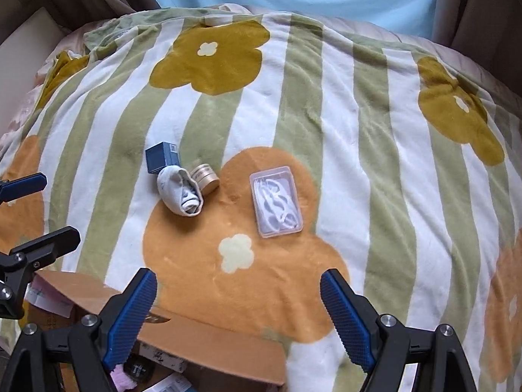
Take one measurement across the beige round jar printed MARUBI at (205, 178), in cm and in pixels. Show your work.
Actual size ≈ 3.8 cm
Opposite edges: (197, 166), (213, 190)
Apparent size = √((213 - 197)² + (190 - 166)²) = 29 px
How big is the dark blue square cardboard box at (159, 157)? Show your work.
Actual size ≈ 4.6 cm
Opposite edges: (146, 162), (177, 151)
Apparent size = √((177 - 146)² + (162 - 151)²) = 33 px
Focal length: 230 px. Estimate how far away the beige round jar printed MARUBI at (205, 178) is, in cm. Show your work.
Depth = focal length · actual size / apparent size = 230 · 3.8 / 29 = 30.1 cm
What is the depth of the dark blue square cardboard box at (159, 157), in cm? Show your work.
Depth = focal length · actual size / apparent size = 230 · 4.6 / 33 = 32.1 cm
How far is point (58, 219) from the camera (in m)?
0.330
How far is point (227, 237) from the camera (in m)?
0.282
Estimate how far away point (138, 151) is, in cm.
33.9
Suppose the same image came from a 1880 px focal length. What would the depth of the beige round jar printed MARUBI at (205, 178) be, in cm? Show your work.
Depth = focal length · actual size / apparent size = 1880 · 3.8 / 29 = 246.3 cm
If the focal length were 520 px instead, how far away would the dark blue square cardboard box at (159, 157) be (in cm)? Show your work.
Depth = focal length · actual size / apparent size = 520 · 4.6 / 33 = 72.5 cm
